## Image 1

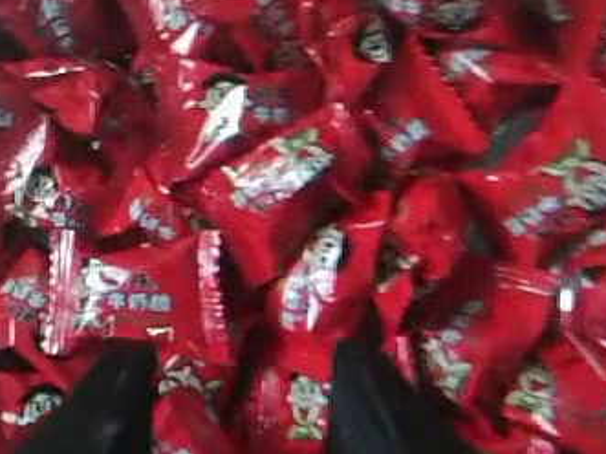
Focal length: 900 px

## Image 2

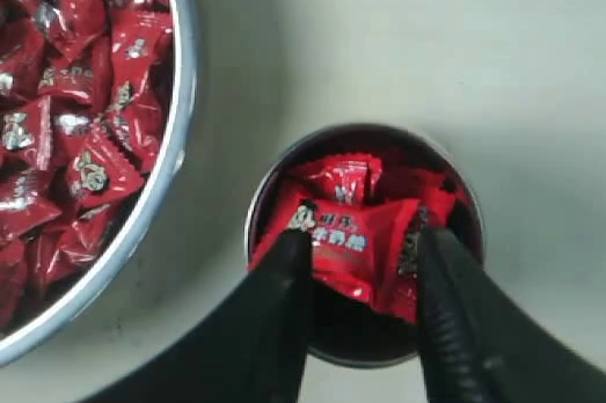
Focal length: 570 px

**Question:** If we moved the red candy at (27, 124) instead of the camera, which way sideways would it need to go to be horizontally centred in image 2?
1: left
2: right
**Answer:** 2

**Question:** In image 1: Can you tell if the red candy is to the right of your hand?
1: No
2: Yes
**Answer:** 2

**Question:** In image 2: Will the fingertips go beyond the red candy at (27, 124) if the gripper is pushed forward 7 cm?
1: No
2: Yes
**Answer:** 1

